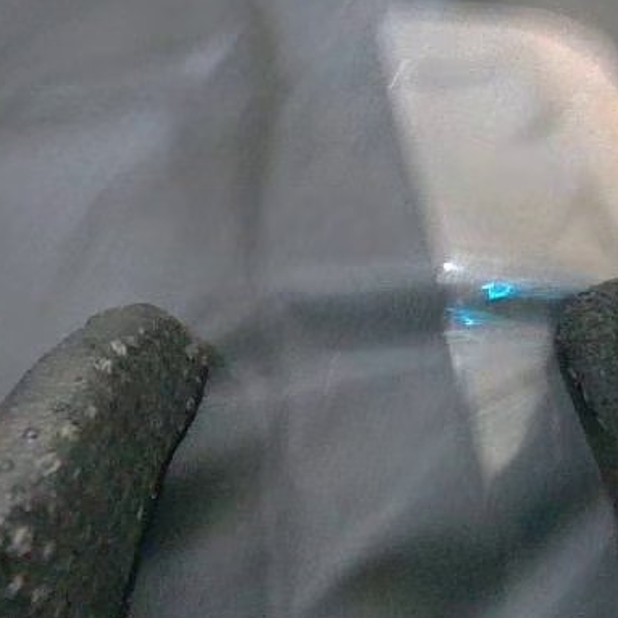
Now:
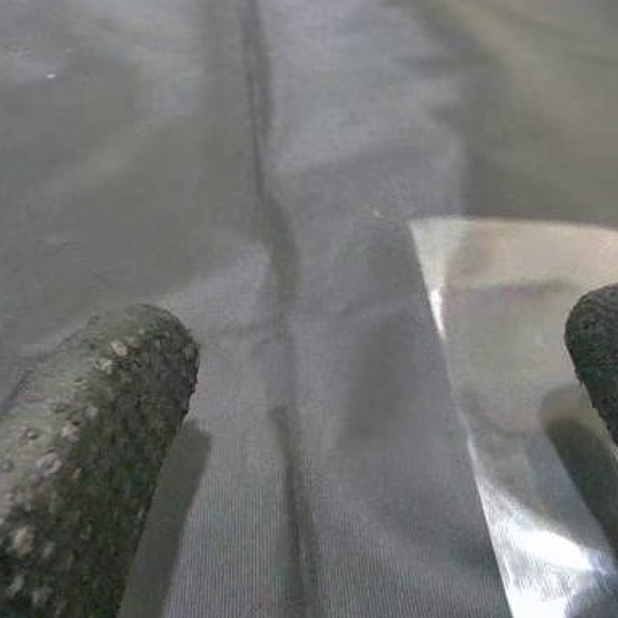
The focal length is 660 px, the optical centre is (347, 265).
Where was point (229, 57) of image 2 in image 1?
out of view
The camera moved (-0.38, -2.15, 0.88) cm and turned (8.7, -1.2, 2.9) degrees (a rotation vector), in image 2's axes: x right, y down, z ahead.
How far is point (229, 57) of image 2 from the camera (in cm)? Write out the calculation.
Match in image 1: out of view, so can't triangulate
Estimated depth ≈ 20.9 cm
